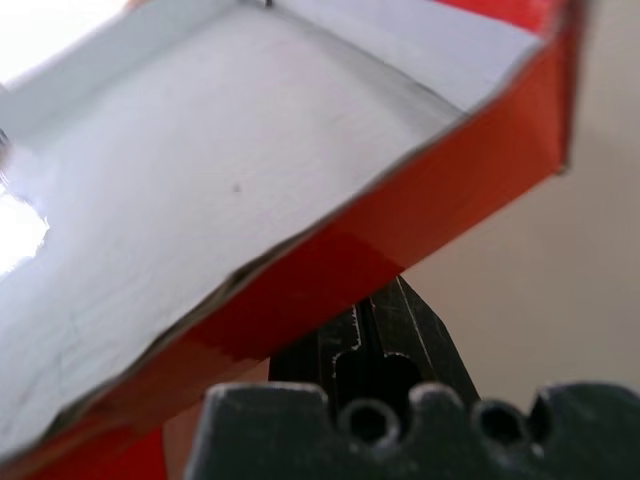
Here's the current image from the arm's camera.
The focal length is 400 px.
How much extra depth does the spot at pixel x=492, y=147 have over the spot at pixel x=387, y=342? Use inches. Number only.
1.1
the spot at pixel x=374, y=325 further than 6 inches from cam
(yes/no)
no
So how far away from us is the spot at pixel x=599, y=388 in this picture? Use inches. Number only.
2.3
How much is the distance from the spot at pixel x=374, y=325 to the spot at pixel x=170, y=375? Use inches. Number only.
1.9
